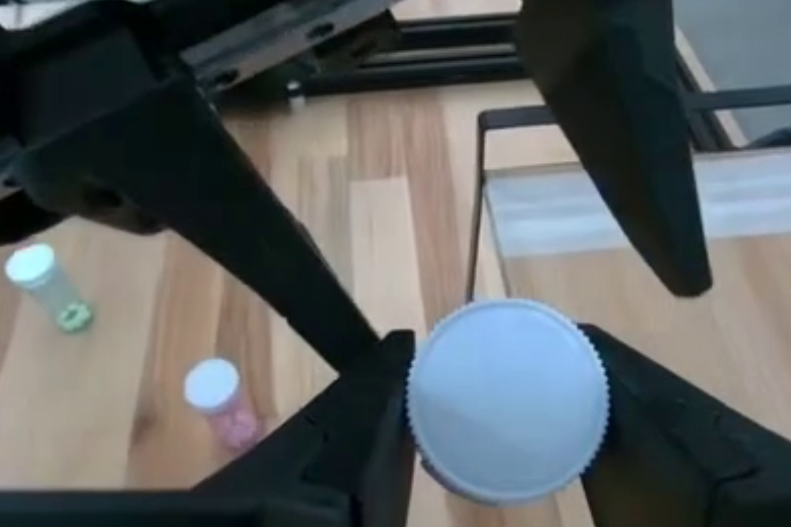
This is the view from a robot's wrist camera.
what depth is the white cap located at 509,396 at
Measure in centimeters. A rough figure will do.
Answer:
About 8cm from the camera.
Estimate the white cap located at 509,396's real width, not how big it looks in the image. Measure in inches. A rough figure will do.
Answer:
That'd be about 1in.
